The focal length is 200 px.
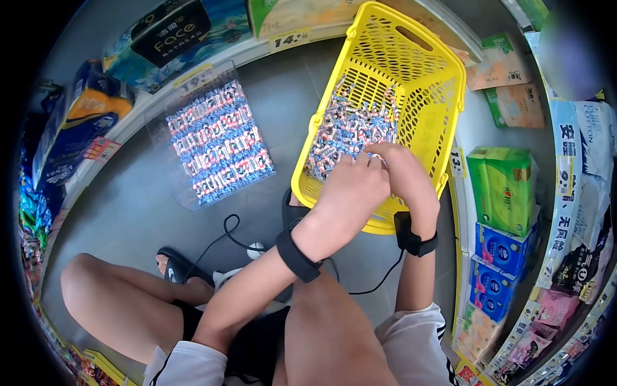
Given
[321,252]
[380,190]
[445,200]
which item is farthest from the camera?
[445,200]

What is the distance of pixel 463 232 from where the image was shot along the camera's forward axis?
0.565 metres

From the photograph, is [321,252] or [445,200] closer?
[321,252]

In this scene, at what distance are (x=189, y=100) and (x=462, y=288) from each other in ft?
4.107

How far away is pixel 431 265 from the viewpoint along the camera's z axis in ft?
0.951

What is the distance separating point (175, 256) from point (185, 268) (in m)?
0.052

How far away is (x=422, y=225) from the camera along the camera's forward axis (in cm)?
27.2

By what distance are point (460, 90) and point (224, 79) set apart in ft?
1.948

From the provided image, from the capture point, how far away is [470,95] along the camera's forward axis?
1.513 ft

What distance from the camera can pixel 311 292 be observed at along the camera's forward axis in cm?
26.8

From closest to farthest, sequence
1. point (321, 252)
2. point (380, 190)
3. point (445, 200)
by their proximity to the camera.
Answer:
point (321, 252) → point (380, 190) → point (445, 200)

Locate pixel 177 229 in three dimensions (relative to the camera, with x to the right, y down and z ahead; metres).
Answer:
(-0.391, 0.102, 0.500)

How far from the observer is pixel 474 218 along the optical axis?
0.539 m

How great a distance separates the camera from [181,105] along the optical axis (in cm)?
42.9

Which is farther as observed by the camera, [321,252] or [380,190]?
[380,190]

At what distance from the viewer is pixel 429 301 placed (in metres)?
0.291

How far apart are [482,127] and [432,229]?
0.532 meters

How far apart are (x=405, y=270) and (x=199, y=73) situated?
0.590 meters

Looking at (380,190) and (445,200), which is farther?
(445,200)

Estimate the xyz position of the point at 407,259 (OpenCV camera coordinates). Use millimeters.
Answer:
(175, 117, 313)

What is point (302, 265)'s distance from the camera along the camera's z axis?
0.206 m

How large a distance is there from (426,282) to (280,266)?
0.267 metres

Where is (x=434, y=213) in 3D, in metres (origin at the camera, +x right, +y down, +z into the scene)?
(0.197, 0.031, 0.271)
